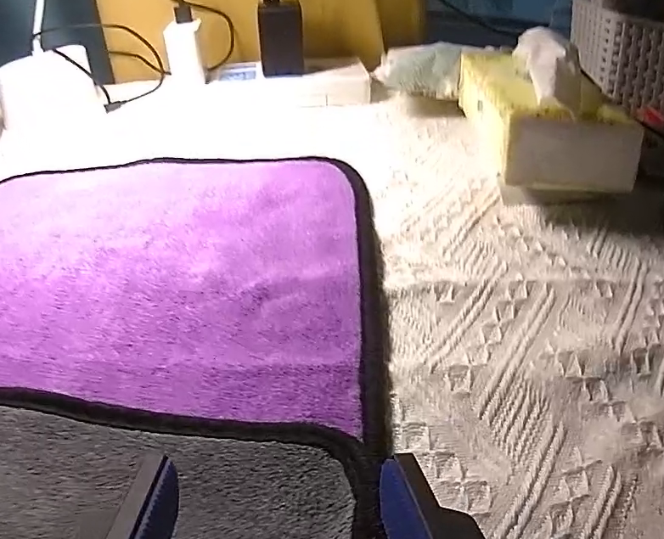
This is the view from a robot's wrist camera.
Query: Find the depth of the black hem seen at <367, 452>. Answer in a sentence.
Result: The black hem seen at <367, 452> sits about 169 millimeters away.
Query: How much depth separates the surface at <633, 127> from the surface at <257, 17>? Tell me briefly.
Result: Around 143 millimeters, I think.
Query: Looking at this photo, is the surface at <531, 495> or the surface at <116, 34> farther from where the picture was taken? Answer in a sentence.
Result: The more distant is the surface at <116, 34>.
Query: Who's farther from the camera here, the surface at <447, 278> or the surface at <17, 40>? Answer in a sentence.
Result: The surface at <17, 40> is further.
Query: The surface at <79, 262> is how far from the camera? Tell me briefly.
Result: Roughly 271 millimeters from the viewpoint.
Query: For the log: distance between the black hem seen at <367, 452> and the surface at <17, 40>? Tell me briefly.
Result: roughly 544 millimeters
